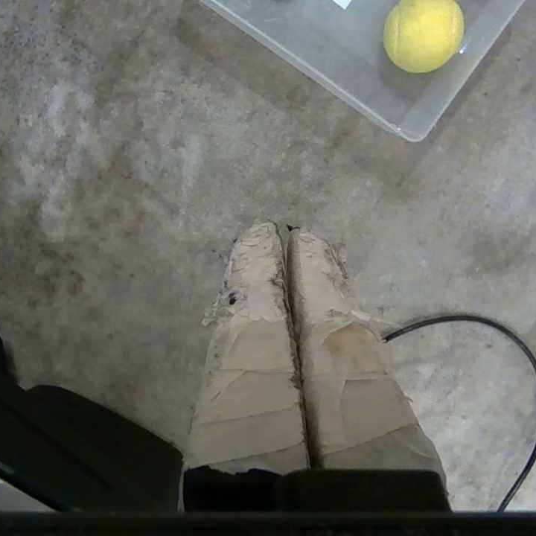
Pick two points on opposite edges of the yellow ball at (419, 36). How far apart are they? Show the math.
Actual size: about 6.4 cm
Edges: (384, 36), (462, 36)
Size in pixels = 462 - 384 = 78 px
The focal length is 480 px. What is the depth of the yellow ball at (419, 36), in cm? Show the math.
Distance = focal length * actual size / size in pixels = 480 * 6.4 / 78 = 39.4 cm
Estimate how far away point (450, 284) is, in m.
0.495
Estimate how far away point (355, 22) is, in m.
0.453
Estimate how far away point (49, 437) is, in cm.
35.5
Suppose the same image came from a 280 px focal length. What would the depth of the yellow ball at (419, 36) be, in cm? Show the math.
Distance = focal length * actual size / size in pixels = 280 * 6.4 / 78 = 23.0 cm
